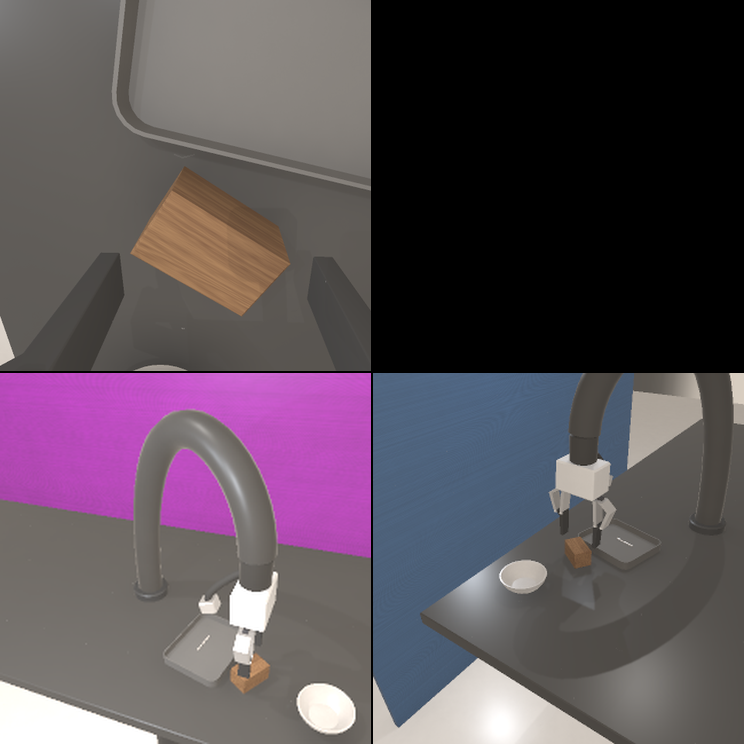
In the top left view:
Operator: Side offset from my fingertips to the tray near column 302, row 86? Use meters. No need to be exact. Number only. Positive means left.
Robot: -0.04
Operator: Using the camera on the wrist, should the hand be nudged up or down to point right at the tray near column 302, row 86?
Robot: up
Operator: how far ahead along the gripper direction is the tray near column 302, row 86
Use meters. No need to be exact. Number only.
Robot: 0.05
